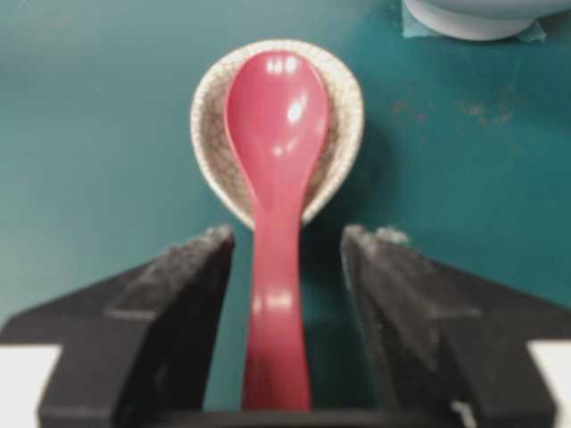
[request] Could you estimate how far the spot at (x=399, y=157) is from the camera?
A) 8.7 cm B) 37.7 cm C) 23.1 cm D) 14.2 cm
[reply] C) 23.1 cm
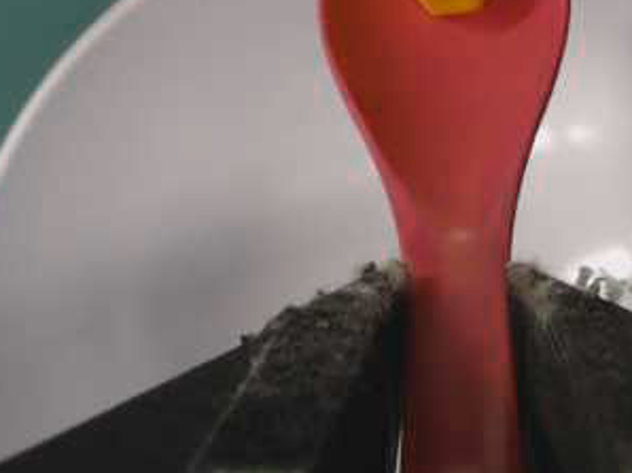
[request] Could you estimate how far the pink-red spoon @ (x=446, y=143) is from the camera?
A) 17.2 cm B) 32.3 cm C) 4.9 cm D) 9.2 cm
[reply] A) 17.2 cm
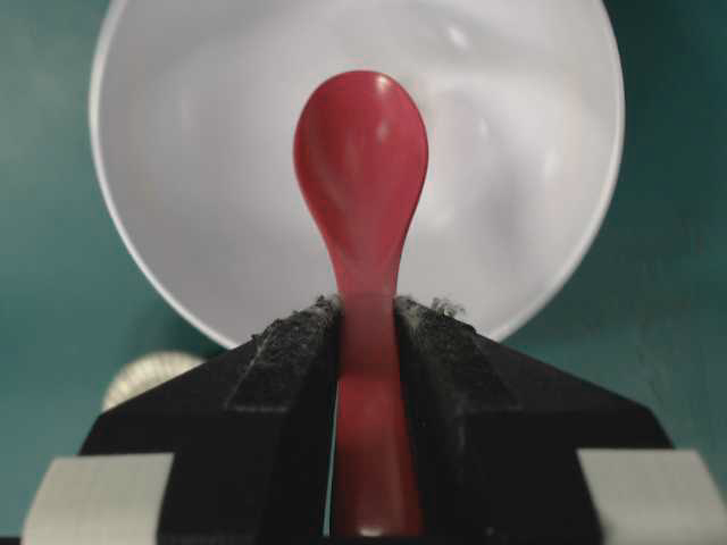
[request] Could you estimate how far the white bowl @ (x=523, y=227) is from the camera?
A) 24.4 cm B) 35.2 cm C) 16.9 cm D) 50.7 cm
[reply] A) 24.4 cm
